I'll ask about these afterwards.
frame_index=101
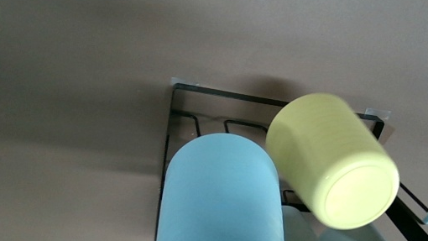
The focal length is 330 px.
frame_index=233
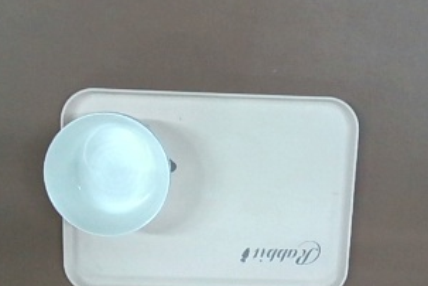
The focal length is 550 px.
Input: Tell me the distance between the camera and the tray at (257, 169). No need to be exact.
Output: I'd say 23 inches.
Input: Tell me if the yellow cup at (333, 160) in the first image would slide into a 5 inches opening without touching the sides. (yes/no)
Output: yes
